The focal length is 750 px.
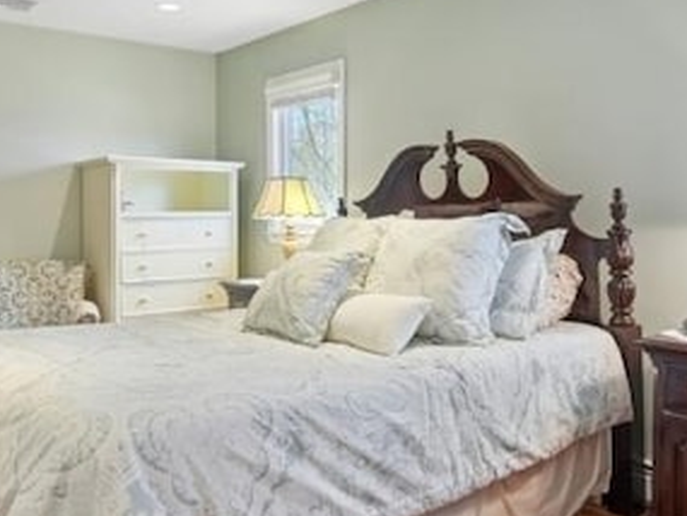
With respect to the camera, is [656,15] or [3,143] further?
[3,143]

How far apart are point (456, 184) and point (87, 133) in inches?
118

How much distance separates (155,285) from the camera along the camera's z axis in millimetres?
5043

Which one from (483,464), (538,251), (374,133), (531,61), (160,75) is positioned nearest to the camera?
(483,464)

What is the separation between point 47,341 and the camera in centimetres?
260

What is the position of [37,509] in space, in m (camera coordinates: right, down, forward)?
(-0.67, 0.55, 1.68)

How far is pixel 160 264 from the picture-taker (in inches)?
199

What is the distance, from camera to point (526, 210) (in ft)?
10.8

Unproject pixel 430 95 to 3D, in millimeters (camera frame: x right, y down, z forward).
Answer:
(470, -890, 3996)

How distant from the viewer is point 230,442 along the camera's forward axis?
1.76m

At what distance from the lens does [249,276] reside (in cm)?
549

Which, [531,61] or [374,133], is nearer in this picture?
[531,61]

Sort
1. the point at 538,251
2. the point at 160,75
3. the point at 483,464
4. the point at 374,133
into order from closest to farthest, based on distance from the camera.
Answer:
1. the point at 483,464
2. the point at 538,251
3. the point at 374,133
4. the point at 160,75

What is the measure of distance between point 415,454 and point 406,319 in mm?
517

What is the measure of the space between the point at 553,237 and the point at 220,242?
2.87 m

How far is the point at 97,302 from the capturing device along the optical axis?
16.5 feet

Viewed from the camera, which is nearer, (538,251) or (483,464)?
(483,464)

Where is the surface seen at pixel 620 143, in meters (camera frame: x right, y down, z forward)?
(1.18, -0.50, 3.16)

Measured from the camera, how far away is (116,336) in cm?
271

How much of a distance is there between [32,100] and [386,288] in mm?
3427

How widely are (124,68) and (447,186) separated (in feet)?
9.73

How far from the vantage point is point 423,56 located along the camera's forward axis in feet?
13.2

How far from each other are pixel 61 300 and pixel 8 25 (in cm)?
188
